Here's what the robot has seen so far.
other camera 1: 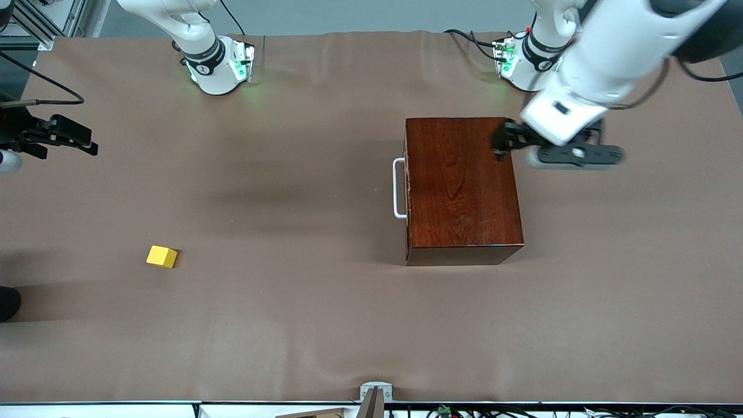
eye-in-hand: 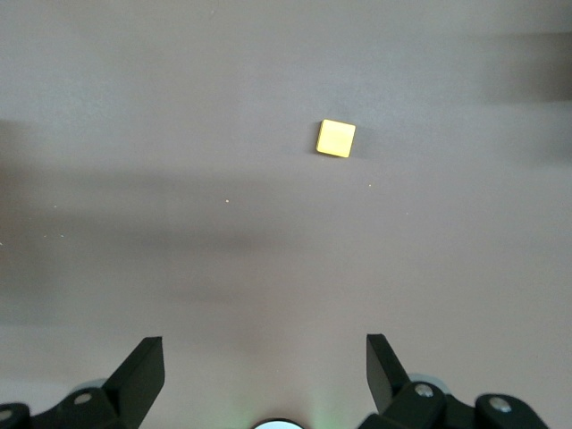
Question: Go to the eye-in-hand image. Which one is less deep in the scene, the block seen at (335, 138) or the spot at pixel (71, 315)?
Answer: the block seen at (335, 138)

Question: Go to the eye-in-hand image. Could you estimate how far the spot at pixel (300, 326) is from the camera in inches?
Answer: about 25.9 inches

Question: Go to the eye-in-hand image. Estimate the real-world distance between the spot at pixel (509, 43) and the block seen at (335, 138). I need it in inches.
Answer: about 11.9 inches

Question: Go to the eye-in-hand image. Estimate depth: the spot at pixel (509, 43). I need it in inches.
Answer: about 20.6 inches

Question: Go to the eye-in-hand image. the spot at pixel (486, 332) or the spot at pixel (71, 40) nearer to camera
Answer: the spot at pixel (71, 40)

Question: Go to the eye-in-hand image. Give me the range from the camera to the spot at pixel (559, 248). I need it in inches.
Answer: about 23.6 inches

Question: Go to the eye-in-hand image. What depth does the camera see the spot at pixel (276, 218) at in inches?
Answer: about 23.9 inches

